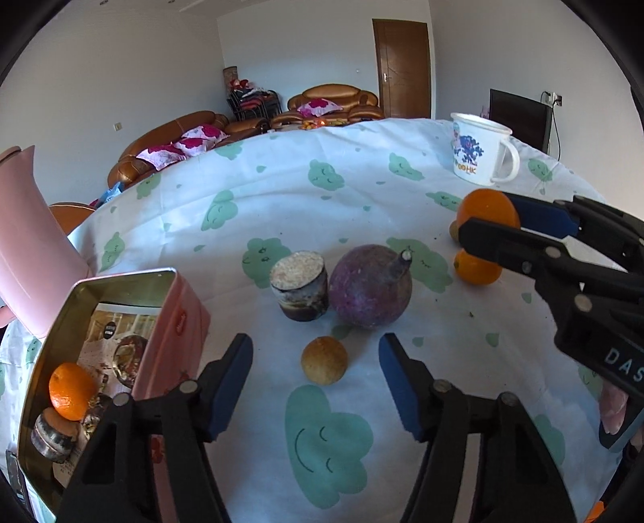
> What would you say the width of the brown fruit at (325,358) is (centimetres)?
2.4 cm
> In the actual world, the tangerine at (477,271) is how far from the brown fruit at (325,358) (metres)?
0.124 m
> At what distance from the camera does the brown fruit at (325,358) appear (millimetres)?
120 mm
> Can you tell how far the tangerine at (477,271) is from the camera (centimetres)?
15.0 cm
